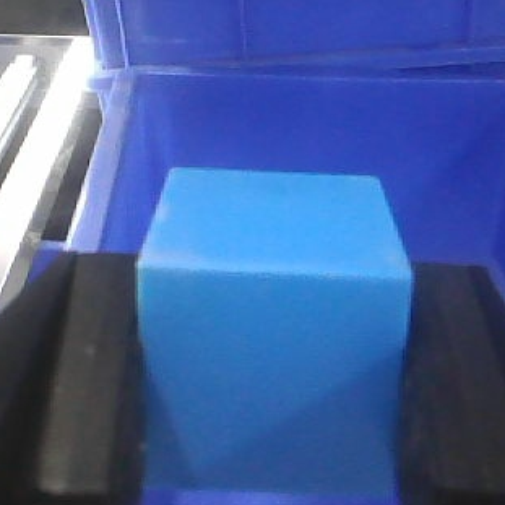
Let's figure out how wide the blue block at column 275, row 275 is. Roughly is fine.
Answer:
3 centimetres
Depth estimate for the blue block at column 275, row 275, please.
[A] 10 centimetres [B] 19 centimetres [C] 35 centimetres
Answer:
[A]
